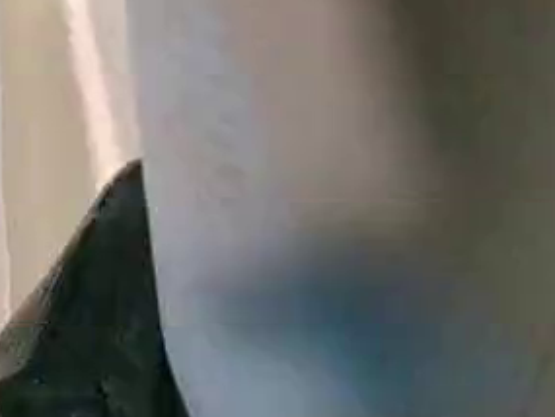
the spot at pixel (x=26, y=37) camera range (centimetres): 32.2
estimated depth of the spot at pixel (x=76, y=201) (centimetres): 25.4
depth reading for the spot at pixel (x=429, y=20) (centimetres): 4.3
